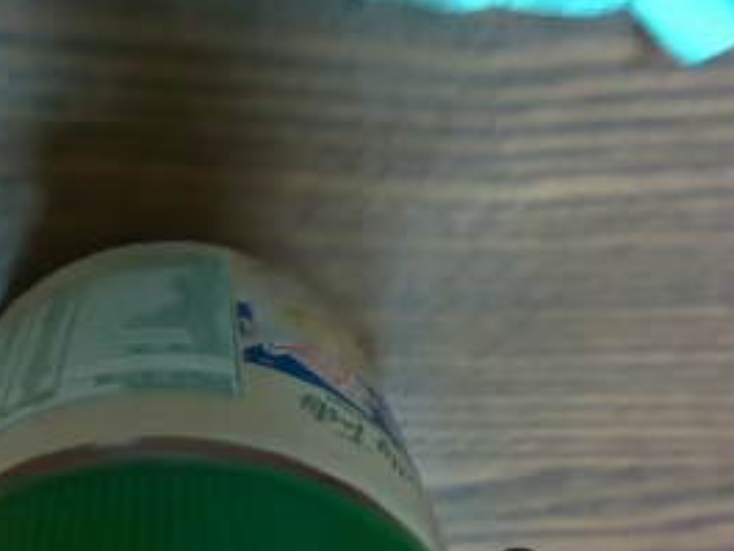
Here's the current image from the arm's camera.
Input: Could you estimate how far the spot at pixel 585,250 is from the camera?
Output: 5.9 inches
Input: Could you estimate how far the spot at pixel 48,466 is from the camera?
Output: 3.1 inches
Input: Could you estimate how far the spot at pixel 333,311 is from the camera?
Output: 5.7 inches
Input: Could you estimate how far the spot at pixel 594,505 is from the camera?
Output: 6.7 inches
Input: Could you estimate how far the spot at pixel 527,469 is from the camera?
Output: 6.5 inches
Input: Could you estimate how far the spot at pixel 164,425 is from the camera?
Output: 3.3 inches
